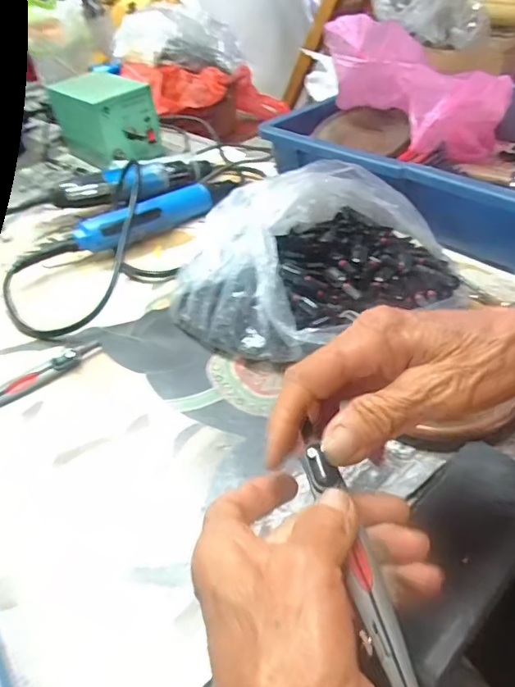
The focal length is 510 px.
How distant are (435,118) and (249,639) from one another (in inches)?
19.99

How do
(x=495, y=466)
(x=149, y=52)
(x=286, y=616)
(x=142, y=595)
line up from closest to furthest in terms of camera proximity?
(x=286, y=616)
(x=142, y=595)
(x=495, y=466)
(x=149, y=52)

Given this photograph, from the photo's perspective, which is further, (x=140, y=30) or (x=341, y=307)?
(x=140, y=30)

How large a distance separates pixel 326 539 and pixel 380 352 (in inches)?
3.18

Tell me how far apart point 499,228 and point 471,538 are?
286 mm

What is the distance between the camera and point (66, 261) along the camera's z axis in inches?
21.72

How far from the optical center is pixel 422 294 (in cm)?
42.0

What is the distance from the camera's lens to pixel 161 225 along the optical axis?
22.54 inches

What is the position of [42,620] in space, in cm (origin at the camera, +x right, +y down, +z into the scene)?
(-11.8, 15.1, 27.6)

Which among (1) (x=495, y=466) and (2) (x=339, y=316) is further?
(2) (x=339, y=316)

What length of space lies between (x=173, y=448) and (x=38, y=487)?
0.093m

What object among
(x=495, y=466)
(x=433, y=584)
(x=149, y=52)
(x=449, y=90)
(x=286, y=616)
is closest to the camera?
(x=286, y=616)

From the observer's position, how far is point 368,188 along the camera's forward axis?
448mm

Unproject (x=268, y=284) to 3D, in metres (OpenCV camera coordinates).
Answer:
(0.008, -0.044, 0.379)

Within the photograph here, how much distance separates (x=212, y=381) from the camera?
0.400 m

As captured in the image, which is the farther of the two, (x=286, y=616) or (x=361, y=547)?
(x=361, y=547)

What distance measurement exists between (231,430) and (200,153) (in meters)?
0.514

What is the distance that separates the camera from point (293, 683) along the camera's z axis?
13.1 centimetres

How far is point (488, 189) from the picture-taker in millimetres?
429

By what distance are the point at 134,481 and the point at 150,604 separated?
83mm

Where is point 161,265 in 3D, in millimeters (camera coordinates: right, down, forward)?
(-101, -82, 530)

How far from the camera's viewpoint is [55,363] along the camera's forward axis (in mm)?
416

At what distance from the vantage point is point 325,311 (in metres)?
0.409
